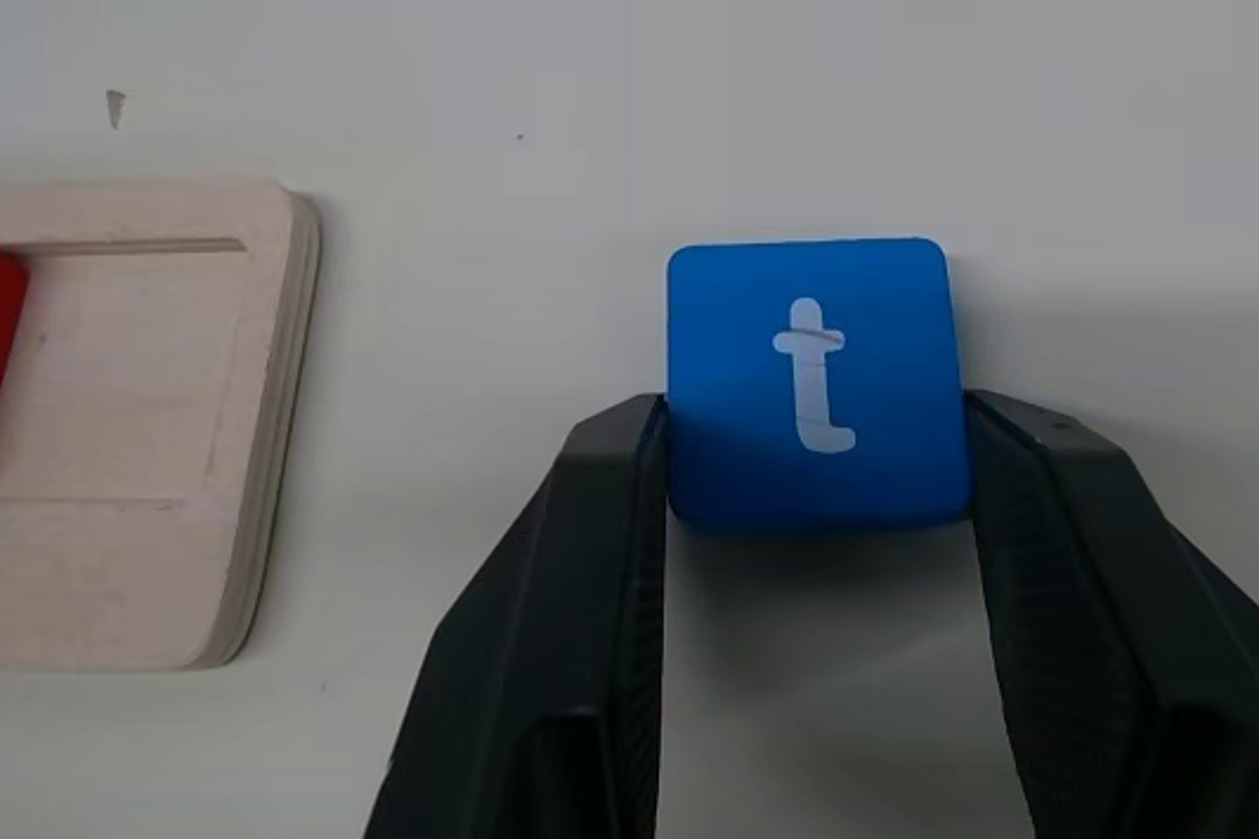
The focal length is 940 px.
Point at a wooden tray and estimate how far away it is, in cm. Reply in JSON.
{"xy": [140, 433], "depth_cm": 12.3}
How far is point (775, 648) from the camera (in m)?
0.108
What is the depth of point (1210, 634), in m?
0.063
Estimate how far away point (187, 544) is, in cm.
11.4
